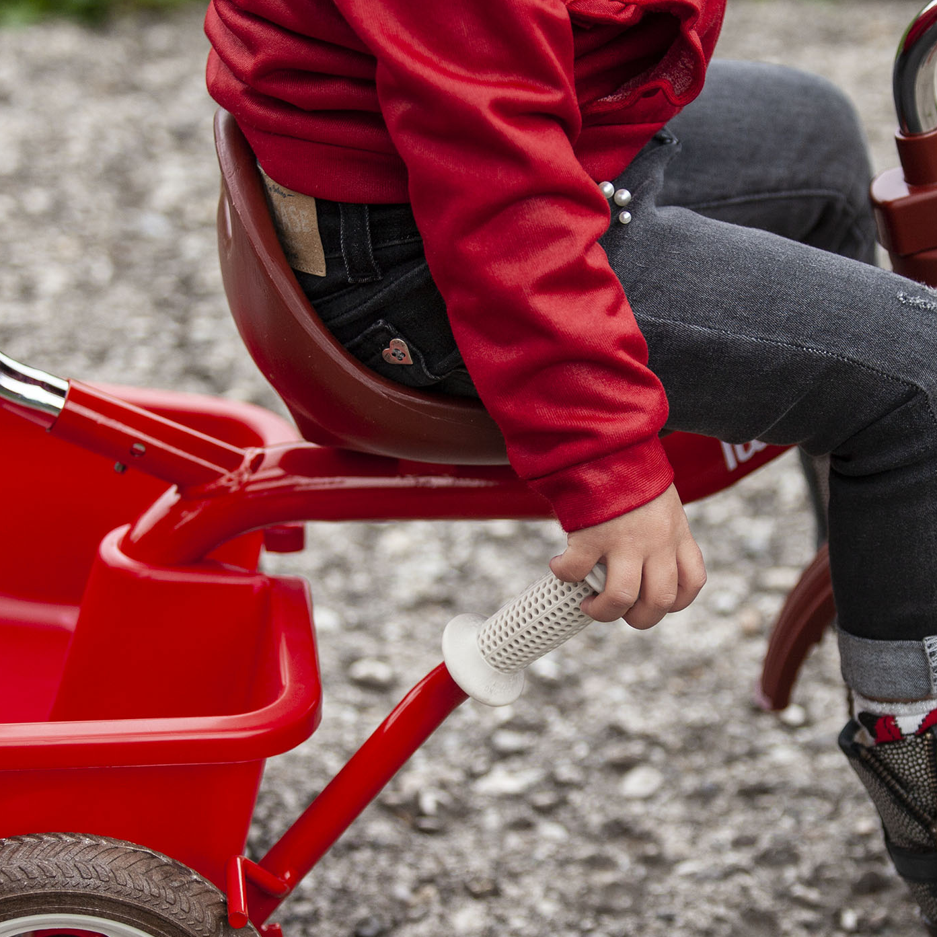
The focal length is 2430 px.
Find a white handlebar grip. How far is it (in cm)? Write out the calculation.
Position in the image: (515, 636)
Endpoints: (457, 679), (602, 574)
Apparent size = √((602 − 457)² + (679 − 574)²) = 179 px
Real size ≈ 7.8 cm
Distance = focal length × real size / apparent size = 2430 × 7.8 / 179 = 105.9 cm
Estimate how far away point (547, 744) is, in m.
1.449
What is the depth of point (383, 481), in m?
1.093
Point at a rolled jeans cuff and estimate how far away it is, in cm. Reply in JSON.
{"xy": [925, 660], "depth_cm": 107.0}
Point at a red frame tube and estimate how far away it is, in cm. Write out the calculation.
Position in the image: (358, 783)
Endpoints: (251, 913), (451, 675)
Apparent size = √((451 − 251)² + (913 − 675)²) = 311 px
Real size ≈ 14.3 cm
Distance = focal length × real size / apparent size = 2430 × 14.3 / 311 = 111.7 cm
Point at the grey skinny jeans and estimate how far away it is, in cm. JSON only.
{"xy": [771, 352], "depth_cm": 100.9}
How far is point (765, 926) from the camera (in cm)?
132.2
